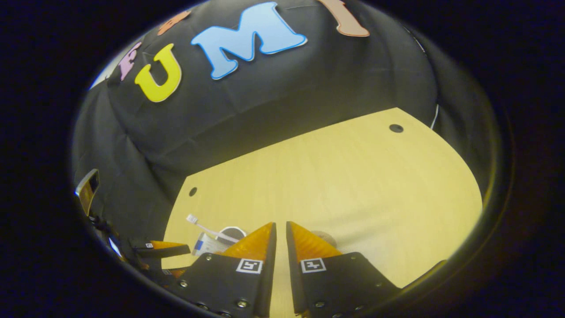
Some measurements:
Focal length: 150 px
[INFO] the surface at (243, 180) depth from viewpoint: 56.2 centimeters
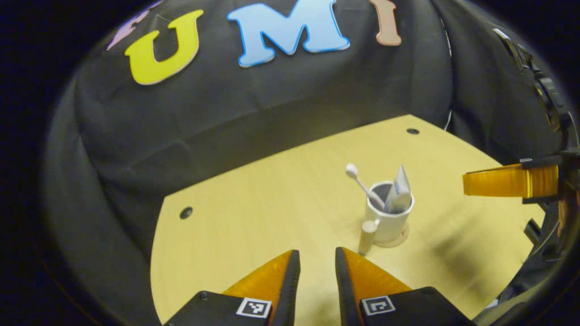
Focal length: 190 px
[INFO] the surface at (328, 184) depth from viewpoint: 43.2 centimeters
